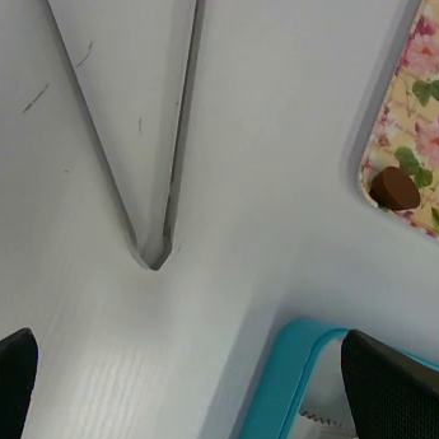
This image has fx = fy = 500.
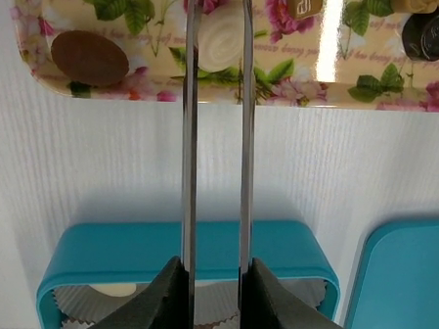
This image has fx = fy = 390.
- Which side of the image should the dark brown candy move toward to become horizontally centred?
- right
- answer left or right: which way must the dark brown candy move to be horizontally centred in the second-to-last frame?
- left
